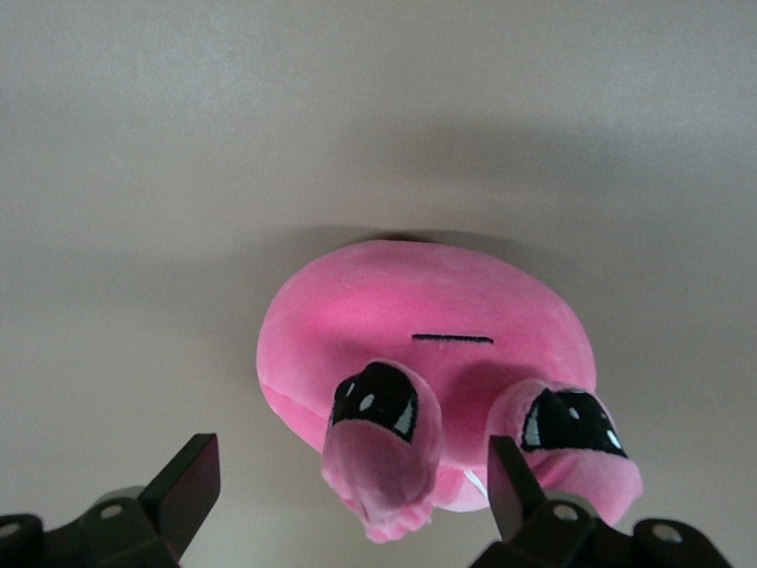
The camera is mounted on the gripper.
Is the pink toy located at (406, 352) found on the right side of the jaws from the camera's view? Yes
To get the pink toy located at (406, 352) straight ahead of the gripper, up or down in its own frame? Up
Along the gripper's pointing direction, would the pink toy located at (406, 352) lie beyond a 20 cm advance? No
